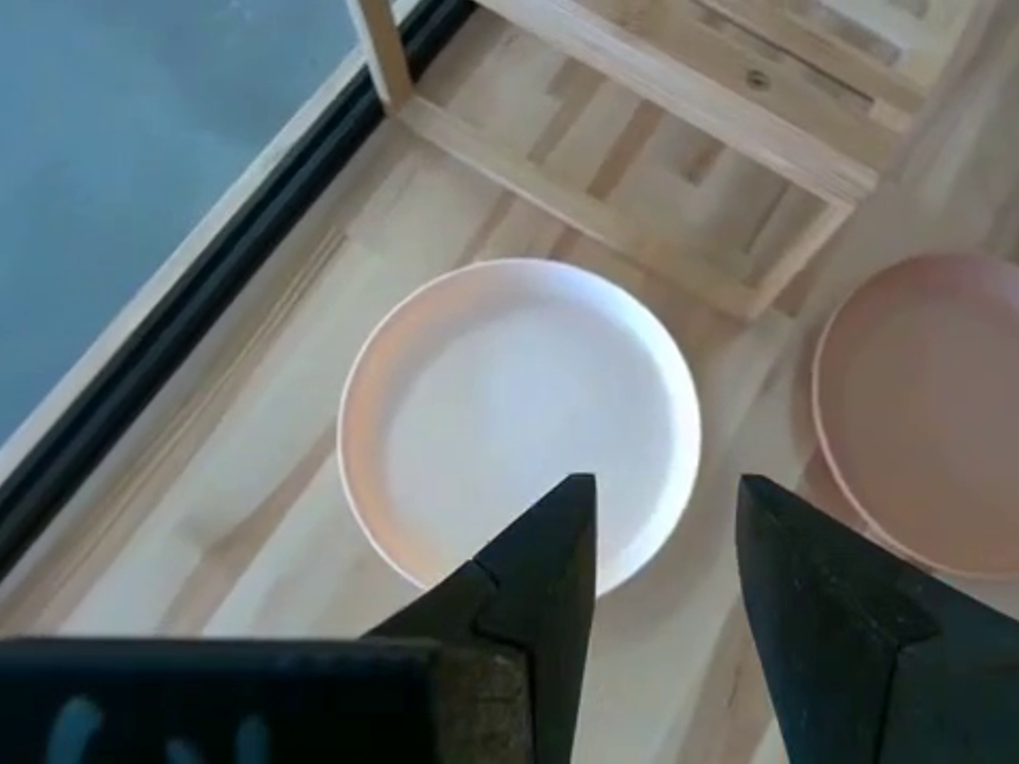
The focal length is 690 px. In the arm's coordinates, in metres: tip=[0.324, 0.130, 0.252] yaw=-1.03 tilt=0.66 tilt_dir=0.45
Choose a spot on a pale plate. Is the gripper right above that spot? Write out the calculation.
Pale plate: pixel (520, 384)
Spot straight below the gripper: (599, 575)
Error right in the picture ≈ -0.045 m
Error up in the picture ≈ 0.102 m
Picture right, in the arm's axes = (cos(yaw), sin(yaw)) = (cos(-1.03), sin(-1.03)) = (0.515, -0.857)
Picture up, in the arm's axes = (-sin(yaw), cos(yaw)) = (0.857, 0.515)
Move = error right × picture right + error up × picture up = -0.045 × (0.515, -0.857) + 0.102 × (0.857, 0.515) = (0.064, 0.091) m
Target = tip + move = (0.324, 0.130) + (0.064, 0.091) = (0.388, 0.221) m
Distance to move = √(0.064² + 0.091²) = 0.111 m
Lined up (within 0.02 m)? 0.111 ≥ 0.02, so no
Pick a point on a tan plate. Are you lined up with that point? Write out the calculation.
Tan plate: pixel (971, 401)
Spot straight below the gripper: (599, 575)
Error right in the picture ≈ 0.218 m
Error up in the picture ≈ 0.099 m
Picture right, in the arm's axes = (cos(yaw), sin(yaw)) = (cos(-1.03), sin(-1.03)) = (0.515, -0.857)
Picture up, in the arm's axes = (-sin(yaw), cos(yaw)) = (0.857, 0.515)
Move = error right × picture right + error up × picture up = 0.218 × (0.515, -0.857) + 0.099 × (0.857, 0.515) = (0.197, -0.136) m
Target = tip + move = (0.324, 0.130) + (0.197, -0.136) = (0.521, -0.006) m
Distance to move = √(0.197² + (-0.136)²) = 0.239 m
Lined up (within 0.02 m)? 0.239 ≥ 0.02, so no
